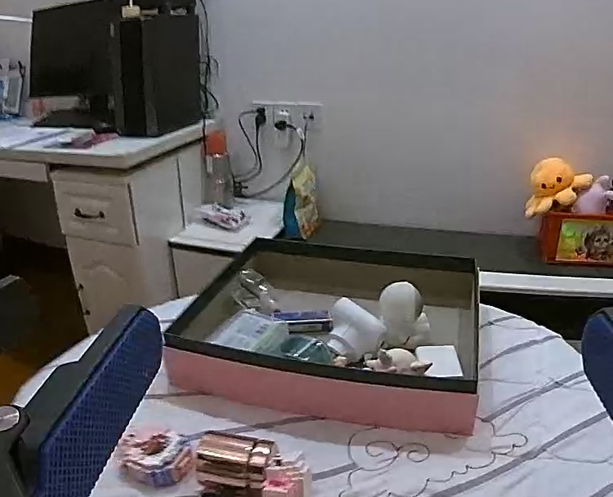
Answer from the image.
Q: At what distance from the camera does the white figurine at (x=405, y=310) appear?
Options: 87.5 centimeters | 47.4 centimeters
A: 47.4 centimeters
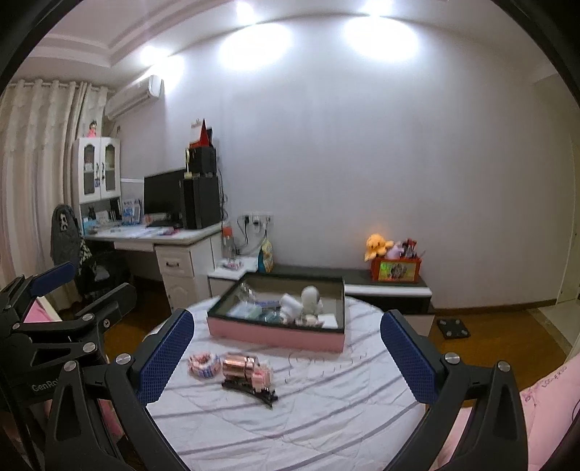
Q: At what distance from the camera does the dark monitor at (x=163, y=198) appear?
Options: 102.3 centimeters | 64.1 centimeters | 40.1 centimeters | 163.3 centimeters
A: 163.3 centimeters
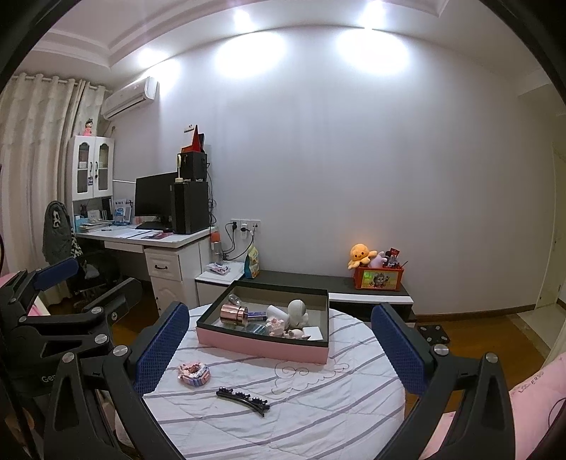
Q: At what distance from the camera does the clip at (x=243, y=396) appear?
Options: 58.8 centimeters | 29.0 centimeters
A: 29.0 centimeters
